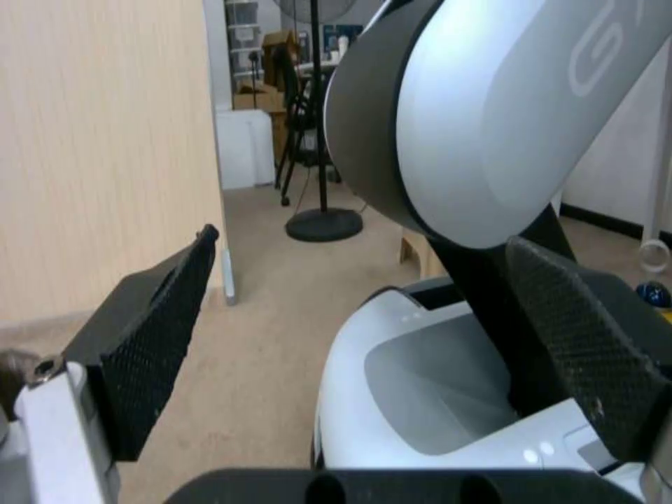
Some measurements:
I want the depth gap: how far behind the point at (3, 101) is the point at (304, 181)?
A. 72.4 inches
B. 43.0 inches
A

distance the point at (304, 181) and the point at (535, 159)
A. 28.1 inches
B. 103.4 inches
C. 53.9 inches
B

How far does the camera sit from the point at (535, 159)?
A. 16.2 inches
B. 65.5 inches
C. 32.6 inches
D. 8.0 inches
D

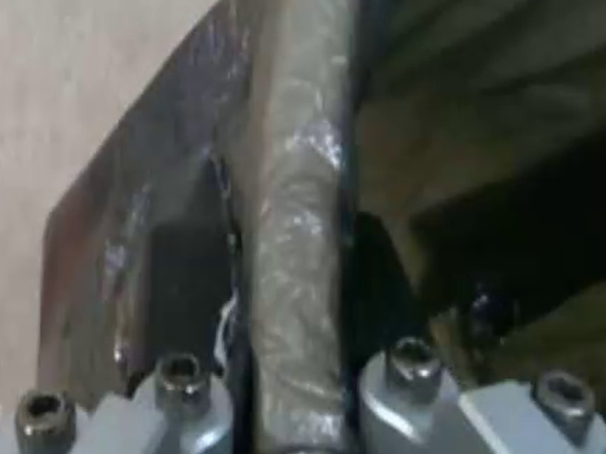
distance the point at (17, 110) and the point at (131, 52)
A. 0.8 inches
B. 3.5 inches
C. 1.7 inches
B

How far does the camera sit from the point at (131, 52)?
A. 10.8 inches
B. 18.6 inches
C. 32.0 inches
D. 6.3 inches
B

